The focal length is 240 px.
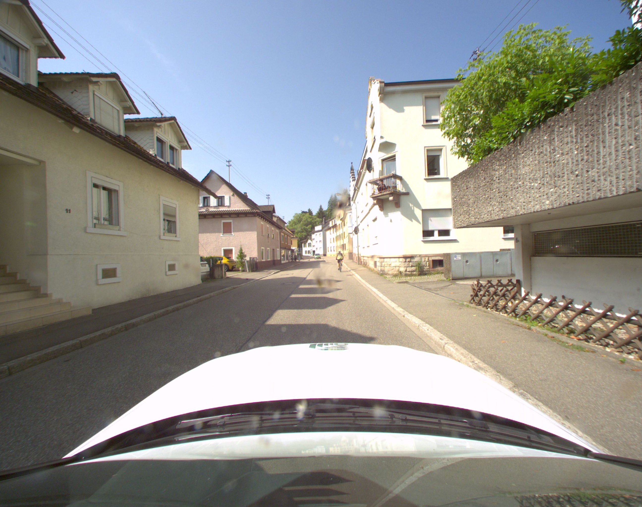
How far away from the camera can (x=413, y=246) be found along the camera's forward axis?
13877mm

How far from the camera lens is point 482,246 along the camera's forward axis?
1369cm

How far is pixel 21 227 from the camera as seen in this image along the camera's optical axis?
6.11m

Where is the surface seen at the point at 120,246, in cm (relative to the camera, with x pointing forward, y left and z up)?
(822, 701, 18)

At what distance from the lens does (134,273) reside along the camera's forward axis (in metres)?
8.75

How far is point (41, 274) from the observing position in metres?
6.12

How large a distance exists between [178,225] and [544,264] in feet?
44.2

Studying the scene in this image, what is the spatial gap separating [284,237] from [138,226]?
101ft

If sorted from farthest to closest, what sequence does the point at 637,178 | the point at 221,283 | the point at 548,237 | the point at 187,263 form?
the point at 221,283, the point at 187,263, the point at 548,237, the point at 637,178

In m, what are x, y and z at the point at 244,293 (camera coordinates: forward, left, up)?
(10.33, 3.50, -1.77)

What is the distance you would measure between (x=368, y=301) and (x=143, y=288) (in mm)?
8434

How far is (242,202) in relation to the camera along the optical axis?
23797mm

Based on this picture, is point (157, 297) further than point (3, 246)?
Yes

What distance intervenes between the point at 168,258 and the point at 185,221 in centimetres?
228

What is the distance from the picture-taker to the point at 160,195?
10.2 metres

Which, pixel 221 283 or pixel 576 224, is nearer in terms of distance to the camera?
pixel 576 224

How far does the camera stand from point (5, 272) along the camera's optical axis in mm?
6030

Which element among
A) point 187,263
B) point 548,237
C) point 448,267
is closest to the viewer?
point 548,237

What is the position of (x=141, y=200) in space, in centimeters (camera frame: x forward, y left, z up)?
(921, 707, 195)

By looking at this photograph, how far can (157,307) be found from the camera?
7446 millimetres

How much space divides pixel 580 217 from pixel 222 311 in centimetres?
872

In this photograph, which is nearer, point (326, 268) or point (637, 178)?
point (637, 178)

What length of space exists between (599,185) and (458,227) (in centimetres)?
330
